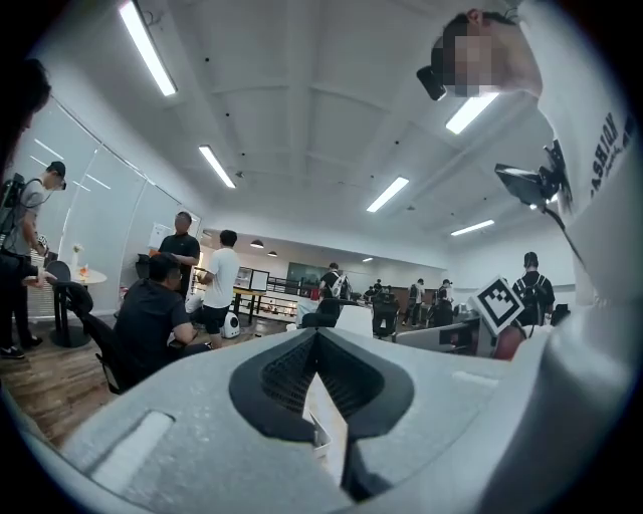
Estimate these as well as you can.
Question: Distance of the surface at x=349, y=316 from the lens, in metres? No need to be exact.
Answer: 0.71

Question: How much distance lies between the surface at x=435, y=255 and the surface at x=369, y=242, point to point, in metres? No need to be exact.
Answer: 2.48

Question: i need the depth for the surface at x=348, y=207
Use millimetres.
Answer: 4266

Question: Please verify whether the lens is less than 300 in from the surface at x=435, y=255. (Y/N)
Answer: Y

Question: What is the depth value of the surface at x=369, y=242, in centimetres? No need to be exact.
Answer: 416

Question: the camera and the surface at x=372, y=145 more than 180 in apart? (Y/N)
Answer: N

